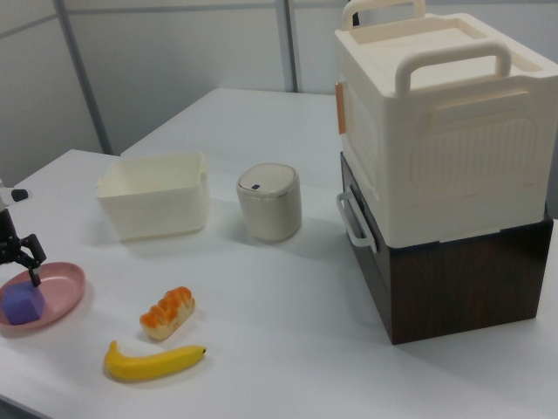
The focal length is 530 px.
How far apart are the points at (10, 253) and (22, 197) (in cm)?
11.3
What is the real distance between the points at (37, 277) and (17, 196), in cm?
16.6
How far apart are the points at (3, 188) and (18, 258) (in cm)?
14.0
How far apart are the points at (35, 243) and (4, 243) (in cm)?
5.5
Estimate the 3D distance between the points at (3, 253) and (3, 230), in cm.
4.7
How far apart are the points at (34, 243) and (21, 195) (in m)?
0.099
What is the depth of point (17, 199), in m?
1.051
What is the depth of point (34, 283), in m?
1.069
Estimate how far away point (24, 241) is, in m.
1.046
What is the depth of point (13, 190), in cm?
104.6
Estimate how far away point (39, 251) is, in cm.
107.3
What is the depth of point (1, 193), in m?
1.024
